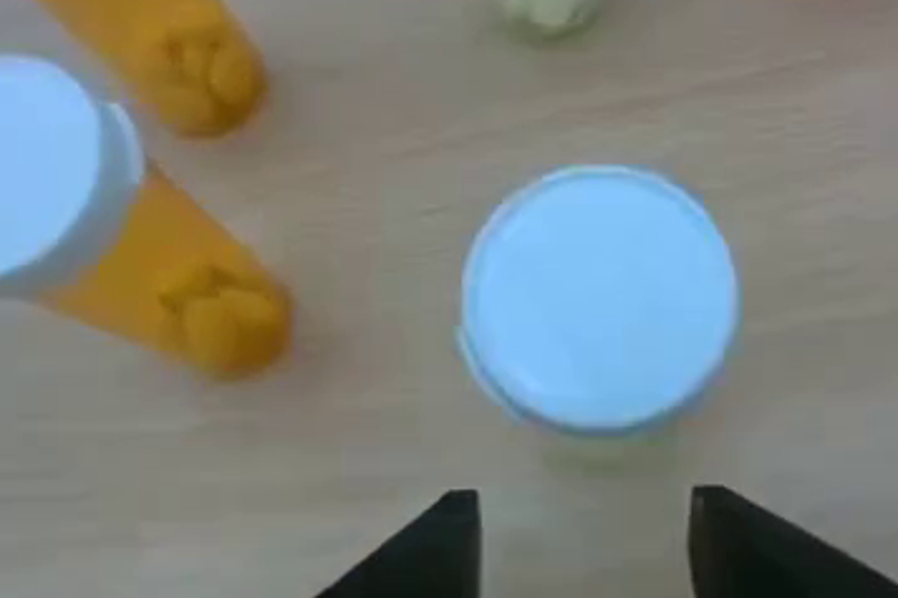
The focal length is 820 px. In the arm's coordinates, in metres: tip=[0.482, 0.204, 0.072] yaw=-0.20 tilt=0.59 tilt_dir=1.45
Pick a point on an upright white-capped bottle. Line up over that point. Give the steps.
Upright white-capped bottle: at (596, 301)
Going straight down, the gripper lands at: (580, 537)
Offset right in the picture ≈ 0.000 m
Offset up in the picture ≈ 0.018 m
Picture right, in the arm's axes = (cos(yaw), sin(yaw)) = (cos(-0.20), sin(-0.20)) = (0.980, -0.199)
Picture up, in the arm's axes = (-sin(yaw), cos(yaw)) = (0.199, 0.980)
Move = offset right · picture right + offset up · picture up = 0.000 · (0.980, -0.199) + 0.018 · (0.199, 0.980) = (0.004, 0.018) m
New position = tip + move = (0.482, 0.204) + (0.004, 0.018) = (0.486, 0.222) m
Length of the move = √(0.004² + 0.018²) = 0.018 m
Lined up before the move (within 0.02 m)? 0.018 < 0.02, so yes
